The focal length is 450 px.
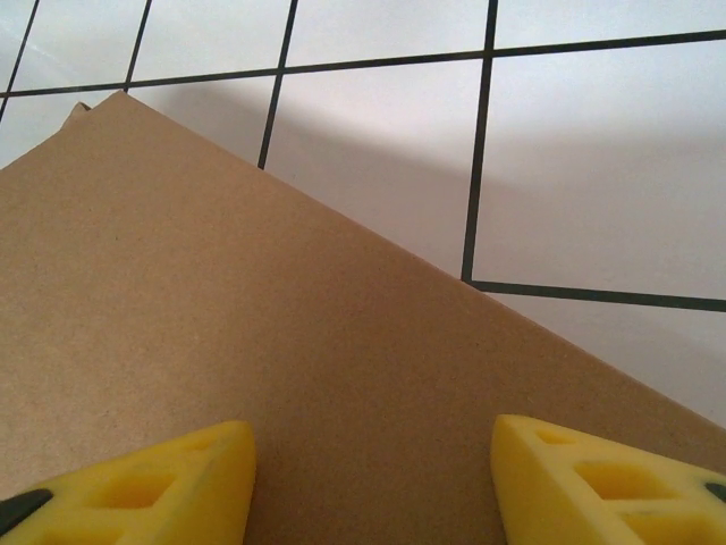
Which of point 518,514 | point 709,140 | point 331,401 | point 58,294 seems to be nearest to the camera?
point 518,514

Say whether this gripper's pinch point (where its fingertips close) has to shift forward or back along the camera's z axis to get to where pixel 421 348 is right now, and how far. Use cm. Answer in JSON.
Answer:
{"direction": "forward", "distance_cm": 1.8}

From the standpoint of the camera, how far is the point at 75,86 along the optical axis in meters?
0.267

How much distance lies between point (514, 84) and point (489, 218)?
58 millimetres

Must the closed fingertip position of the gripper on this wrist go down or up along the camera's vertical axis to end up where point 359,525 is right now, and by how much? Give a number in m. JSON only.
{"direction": "down", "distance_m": 0.018}

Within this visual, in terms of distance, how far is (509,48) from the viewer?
186 millimetres

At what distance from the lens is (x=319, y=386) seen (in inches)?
4.31

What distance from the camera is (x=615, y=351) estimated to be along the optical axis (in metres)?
0.149

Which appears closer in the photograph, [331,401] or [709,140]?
[331,401]

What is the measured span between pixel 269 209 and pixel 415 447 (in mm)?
81

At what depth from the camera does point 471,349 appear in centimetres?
10.9

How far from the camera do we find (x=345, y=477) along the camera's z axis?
99 millimetres

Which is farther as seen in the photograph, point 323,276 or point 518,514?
point 323,276

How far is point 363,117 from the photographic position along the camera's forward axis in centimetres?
20.0

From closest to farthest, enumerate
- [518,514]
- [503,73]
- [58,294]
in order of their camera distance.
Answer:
1. [518,514]
2. [58,294]
3. [503,73]

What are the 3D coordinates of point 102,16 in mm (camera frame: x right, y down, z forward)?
(-161, -161, 274)

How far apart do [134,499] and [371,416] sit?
5.1 centimetres

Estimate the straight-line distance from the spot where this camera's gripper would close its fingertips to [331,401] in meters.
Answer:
0.018

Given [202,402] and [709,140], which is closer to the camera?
[202,402]

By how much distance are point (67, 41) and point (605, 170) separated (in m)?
0.318

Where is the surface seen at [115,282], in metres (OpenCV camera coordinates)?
(-0.074, 0.001, 0.133)

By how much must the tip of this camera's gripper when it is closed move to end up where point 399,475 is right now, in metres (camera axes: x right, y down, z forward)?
(0.006, 0.009, 0.005)

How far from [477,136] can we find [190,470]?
6.28 inches

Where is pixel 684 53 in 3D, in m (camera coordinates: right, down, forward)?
(0.119, -0.082, 0.164)

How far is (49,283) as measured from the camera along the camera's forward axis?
136 millimetres

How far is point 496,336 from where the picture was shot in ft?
0.360

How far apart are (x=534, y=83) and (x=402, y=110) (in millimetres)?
55
